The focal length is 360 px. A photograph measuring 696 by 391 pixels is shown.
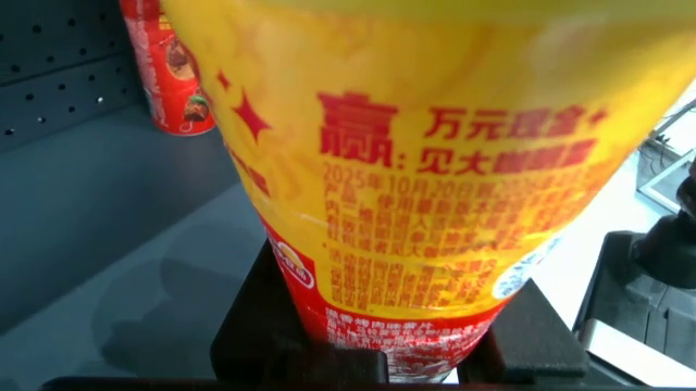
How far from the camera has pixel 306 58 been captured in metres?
0.032

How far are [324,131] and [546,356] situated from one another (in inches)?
2.53

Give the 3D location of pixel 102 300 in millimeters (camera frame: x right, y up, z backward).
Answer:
(-164, -68, -238)

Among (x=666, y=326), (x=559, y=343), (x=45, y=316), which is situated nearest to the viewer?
(x=559, y=343)

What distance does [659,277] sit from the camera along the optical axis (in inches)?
18.35

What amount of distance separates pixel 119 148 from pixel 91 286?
137 millimetres

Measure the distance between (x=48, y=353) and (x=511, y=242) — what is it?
27.1 centimetres

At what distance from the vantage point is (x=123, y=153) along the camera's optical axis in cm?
32.0

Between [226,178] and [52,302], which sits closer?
[52,302]

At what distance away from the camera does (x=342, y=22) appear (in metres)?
0.030

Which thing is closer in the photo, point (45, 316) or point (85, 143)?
point (45, 316)

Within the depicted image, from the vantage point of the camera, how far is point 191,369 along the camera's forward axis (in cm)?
22.7

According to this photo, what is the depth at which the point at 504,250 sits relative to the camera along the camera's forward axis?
4.8 centimetres

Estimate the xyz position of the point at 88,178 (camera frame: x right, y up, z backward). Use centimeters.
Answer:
(-21.4, 1.7, -29.4)

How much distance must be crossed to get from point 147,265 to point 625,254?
0.602 meters

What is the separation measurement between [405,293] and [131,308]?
248 millimetres

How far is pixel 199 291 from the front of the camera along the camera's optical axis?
0.260m

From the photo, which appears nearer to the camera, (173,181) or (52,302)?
(52,302)

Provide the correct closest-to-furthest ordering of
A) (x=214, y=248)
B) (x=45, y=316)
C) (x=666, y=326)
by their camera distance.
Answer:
(x=45, y=316)
(x=214, y=248)
(x=666, y=326)

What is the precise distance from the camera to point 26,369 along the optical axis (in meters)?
0.203

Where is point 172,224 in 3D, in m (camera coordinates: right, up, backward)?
(-0.142, -0.021, -0.290)

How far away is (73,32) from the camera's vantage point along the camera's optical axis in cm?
28.4

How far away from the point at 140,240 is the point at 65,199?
0.069 m
